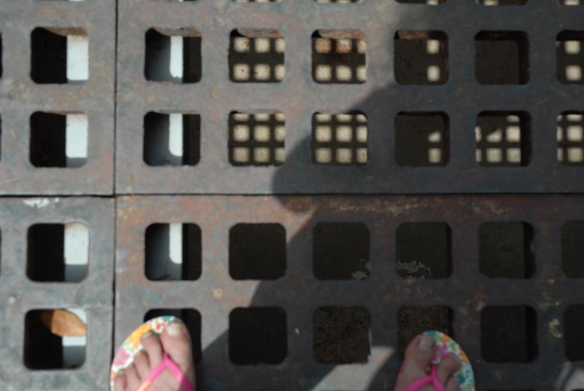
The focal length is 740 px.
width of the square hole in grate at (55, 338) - 8 centimetres.
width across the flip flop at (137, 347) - 9 centimetres.
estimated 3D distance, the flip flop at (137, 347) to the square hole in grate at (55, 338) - 10 centimetres.
